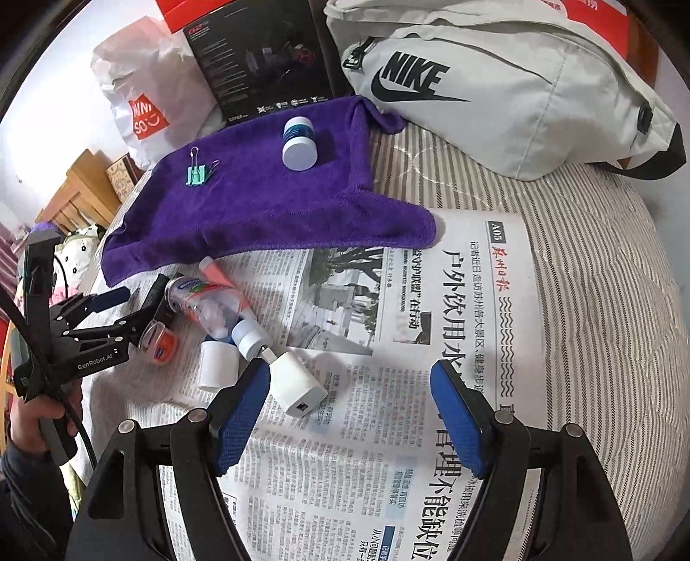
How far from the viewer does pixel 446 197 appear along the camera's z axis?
0.703ft

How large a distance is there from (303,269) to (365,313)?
0.06 metres

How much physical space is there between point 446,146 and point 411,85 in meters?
0.08

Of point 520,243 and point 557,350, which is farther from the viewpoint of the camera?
point 520,243

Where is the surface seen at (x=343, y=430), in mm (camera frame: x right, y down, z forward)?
(-5, 80, 141)

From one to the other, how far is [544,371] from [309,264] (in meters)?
0.19

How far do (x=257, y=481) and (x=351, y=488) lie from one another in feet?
0.20

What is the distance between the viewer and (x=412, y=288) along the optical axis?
17.9 cm

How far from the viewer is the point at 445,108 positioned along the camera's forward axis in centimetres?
20.4

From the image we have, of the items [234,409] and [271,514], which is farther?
[271,514]

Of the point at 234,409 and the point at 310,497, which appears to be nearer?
the point at 234,409

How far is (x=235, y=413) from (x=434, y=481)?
4.47 inches

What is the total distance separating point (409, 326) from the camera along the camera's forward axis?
168 mm

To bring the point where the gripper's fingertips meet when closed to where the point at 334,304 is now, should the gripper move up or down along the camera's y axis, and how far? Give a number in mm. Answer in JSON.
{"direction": "up", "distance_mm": 29}

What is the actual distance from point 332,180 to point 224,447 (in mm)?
238

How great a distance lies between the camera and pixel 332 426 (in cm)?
14.4

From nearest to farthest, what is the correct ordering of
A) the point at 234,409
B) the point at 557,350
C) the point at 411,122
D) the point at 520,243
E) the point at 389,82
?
the point at 234,409 < the point at 557,350 < the point at 520,243 < the point at 389,82 < the point at 411,122

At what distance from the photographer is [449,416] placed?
9.0cm

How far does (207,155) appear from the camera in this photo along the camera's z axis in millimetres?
319

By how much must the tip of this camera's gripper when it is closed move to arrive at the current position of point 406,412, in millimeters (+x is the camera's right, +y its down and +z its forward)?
(31, 33, 13)

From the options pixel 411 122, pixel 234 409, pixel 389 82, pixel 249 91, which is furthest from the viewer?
pixel 249 91

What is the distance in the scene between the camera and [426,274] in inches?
7.10

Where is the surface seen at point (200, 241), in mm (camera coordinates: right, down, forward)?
(-137, -47, 210)

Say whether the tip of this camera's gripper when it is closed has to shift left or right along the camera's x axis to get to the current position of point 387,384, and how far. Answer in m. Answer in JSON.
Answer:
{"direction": "right", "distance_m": 0.021}

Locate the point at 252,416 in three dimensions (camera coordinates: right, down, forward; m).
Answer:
(-0.037, 0.046, 0.088)

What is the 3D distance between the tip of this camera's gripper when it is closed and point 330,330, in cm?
5.2

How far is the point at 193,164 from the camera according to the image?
32.0cm
